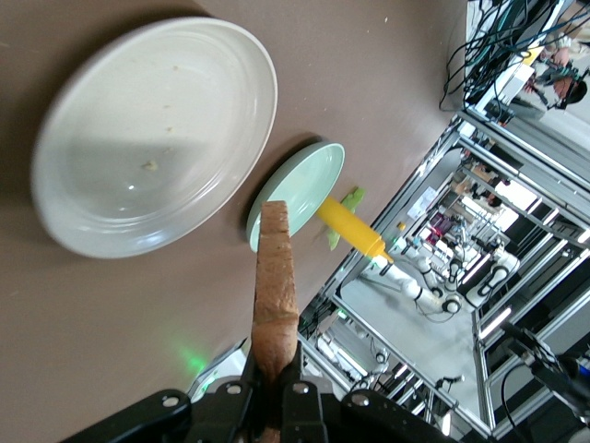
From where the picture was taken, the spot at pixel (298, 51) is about 33.9 cm away.
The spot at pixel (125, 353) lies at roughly 47.9 cm from the camera.
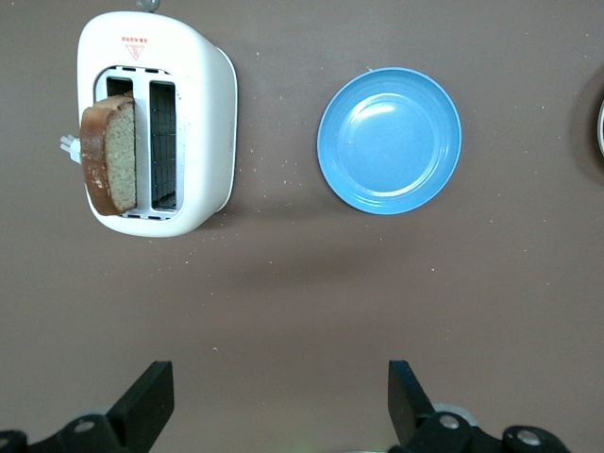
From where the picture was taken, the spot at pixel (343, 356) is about 61.8 cm away.
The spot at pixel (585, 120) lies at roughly 51.9 cm from the camera.
